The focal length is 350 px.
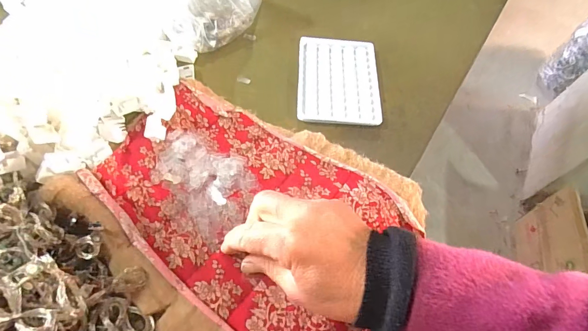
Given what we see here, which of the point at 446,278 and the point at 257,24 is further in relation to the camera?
the point at 257,24

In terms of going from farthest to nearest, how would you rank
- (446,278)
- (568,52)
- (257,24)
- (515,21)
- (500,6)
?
(515,21), (568,52), (500,6), (257,24), (446,278)

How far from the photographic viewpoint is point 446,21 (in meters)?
0.521

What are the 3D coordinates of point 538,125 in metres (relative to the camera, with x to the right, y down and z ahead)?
(0.921, -0.149, 1.316)

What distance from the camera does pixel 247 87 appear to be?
42.2 centimetres

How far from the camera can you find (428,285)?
0.228 metres

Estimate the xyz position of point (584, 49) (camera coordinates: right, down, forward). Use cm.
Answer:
(107.8, -43.2, 129.8)

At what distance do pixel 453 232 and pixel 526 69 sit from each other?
945mm

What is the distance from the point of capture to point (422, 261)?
238mm

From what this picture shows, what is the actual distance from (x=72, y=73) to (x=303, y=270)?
329 mm

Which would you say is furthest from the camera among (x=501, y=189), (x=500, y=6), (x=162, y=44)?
(x=501, y=189)

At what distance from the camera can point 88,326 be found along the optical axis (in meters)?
0.273

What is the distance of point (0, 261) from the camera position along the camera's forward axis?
24.7cm

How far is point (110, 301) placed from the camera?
278 millimetres

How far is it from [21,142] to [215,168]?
6.88 inches

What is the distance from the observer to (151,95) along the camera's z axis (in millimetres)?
373

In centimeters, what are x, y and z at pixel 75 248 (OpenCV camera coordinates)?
(-18.1, 6.9, 29.1)

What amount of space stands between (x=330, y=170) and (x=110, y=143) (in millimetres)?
221

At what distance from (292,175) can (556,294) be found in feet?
0.739

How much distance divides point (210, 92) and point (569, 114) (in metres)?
1.252

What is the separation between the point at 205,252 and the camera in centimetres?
30.9

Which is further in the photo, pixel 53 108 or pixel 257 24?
pixel 257 24

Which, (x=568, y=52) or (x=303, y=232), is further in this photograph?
(x=568, y=52)
